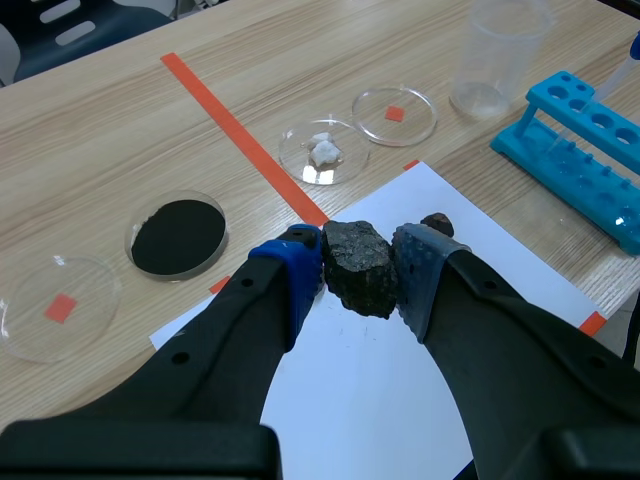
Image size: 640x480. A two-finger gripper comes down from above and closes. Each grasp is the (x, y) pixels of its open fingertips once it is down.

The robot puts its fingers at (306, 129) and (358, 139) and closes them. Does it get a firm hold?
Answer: No

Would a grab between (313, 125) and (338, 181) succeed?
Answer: Yes

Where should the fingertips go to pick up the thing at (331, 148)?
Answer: [[312, 176], [333, 130]]

